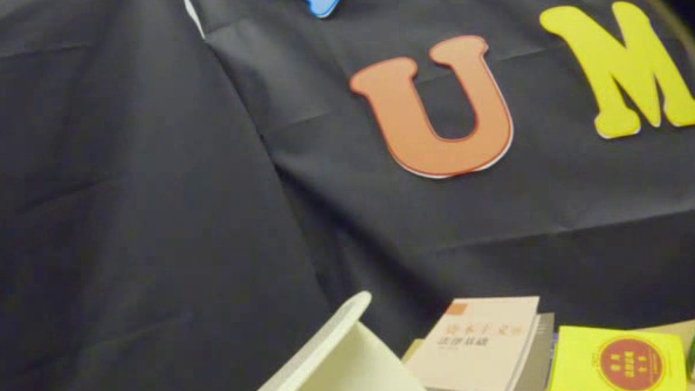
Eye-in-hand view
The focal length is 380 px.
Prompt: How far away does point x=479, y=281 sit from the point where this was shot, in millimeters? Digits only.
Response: 803

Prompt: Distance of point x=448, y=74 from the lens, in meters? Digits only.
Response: 0.768

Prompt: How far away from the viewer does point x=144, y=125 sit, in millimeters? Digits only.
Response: 742

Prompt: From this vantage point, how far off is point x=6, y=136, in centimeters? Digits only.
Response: 51.1

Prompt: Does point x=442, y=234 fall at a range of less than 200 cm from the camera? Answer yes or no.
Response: Yes

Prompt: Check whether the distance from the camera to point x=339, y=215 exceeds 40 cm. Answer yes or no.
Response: Yes

